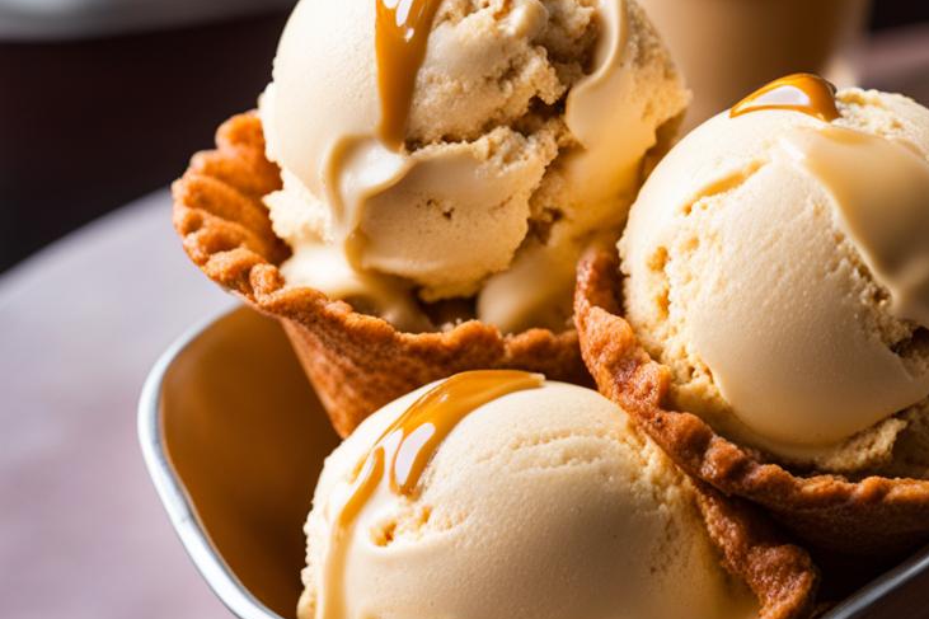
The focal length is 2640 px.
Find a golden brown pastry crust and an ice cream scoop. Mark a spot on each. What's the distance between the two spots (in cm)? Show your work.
Golden brown pastry crust: at (831, 495), depth: about 37.9 cm
Ice cream scoop: at (514, 539), depth: about 38.4 cm
Difference in the image plane: about 4.6 cm
Depth difference = 38.4 - 37.9 = 0.5 cm
Total distance = sqrt(difference in the image plane^2 + depth difference^2) = sqrt(4.6^2 + 0.5^2) = 4.6 cm
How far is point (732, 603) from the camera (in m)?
0.40
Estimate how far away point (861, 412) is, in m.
0.39
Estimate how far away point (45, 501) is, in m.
0.50
